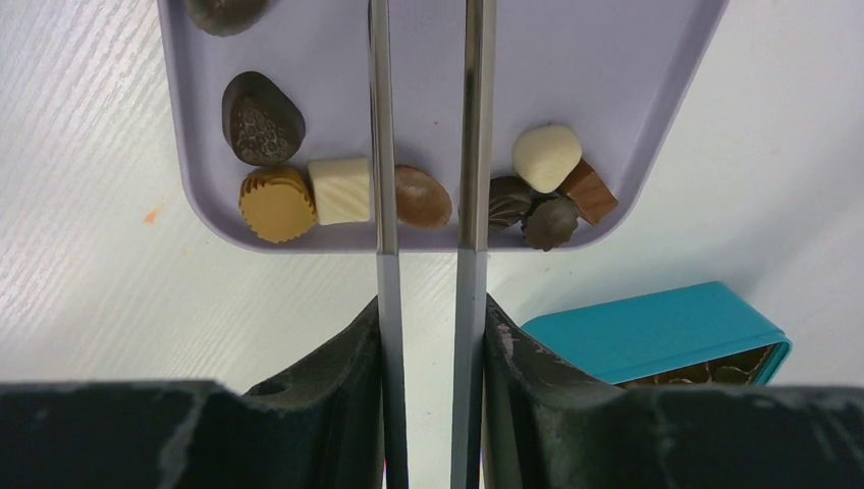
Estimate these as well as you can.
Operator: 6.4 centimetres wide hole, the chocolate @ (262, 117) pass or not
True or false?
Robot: true
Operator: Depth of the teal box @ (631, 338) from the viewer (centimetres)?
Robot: ~28.0 centimetres
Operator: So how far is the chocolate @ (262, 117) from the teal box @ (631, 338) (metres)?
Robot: ~0.247 metres
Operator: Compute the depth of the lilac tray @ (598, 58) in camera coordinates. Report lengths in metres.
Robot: ~0.200 metres
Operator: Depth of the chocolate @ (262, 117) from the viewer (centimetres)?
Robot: ~16.0 centimetres
